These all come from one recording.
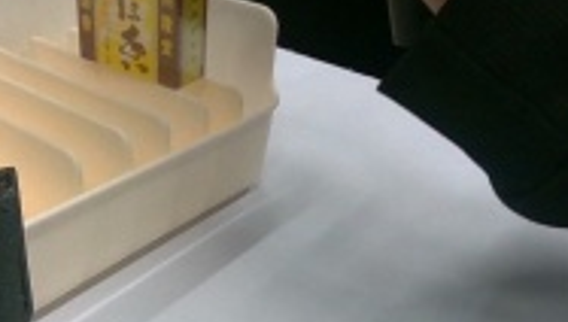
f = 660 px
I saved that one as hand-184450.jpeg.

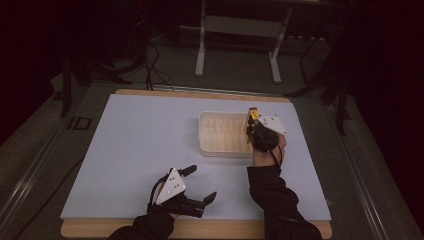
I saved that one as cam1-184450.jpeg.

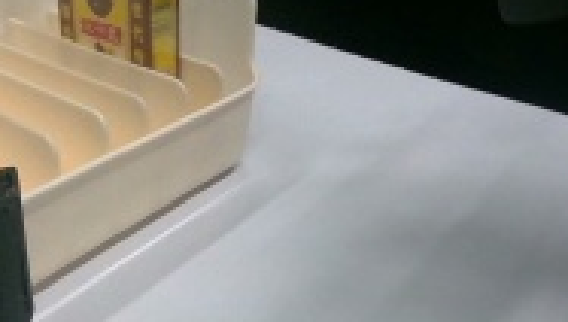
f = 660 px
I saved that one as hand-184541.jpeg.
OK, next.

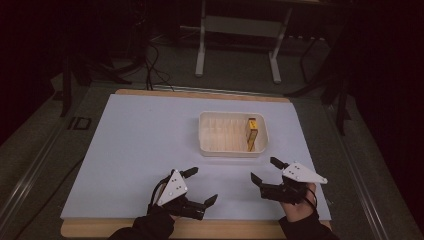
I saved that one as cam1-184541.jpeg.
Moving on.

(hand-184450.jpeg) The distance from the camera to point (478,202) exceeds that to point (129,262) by 8 cm.
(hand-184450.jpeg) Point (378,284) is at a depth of 30 cm.
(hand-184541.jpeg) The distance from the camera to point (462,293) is 28 cm.
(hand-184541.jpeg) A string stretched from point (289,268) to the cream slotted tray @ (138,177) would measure 8 cm.
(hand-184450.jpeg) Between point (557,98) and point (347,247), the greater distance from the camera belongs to point (347,247).
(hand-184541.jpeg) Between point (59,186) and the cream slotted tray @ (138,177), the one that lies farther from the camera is the cream slotted tray @ (138,177).
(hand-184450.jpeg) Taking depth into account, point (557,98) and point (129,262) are 19 cm apart.
